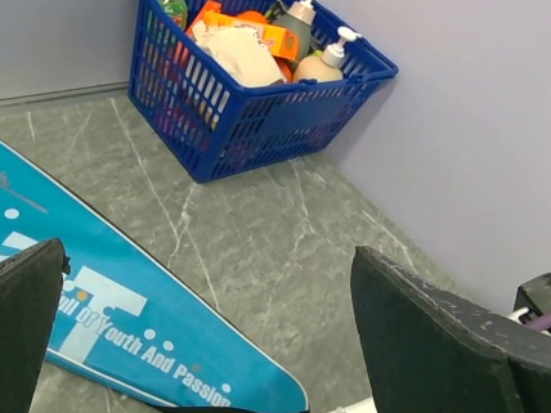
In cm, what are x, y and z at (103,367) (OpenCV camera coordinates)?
(-17.5, 16.4, 50.1)

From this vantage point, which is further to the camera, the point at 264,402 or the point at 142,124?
the point at 142,124

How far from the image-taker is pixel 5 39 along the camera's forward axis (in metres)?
0.66

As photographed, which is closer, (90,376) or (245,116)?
(90,376)

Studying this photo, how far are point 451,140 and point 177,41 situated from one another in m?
0.49

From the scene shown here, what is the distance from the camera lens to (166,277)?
1.952 ft

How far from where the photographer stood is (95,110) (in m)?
0.80

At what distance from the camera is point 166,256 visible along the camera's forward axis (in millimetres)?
661

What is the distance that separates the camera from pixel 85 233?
1.925ft

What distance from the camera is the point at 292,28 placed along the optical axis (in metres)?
0.84

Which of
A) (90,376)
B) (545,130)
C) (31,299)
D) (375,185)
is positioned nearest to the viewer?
(31,299)

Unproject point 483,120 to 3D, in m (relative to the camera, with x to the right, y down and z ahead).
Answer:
(0.332, -0.139, 0.839)

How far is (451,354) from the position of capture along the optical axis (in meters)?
0.09

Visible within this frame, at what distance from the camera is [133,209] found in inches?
27.19

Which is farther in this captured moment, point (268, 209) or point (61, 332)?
point (268, 209)

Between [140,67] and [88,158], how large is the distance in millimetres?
184

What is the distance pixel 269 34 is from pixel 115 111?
0.29 metres

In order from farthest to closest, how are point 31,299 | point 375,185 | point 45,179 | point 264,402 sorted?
point 375,185 > point 45,179 > point 264,402 > point 31,299

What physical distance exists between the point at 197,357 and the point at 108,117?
1.442 feet

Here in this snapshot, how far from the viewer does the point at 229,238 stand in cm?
73.6

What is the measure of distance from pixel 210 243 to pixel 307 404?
25.2 cm

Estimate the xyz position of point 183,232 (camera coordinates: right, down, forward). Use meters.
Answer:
(-0.131, 0.036, 0.704)

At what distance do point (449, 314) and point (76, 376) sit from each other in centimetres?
49.9
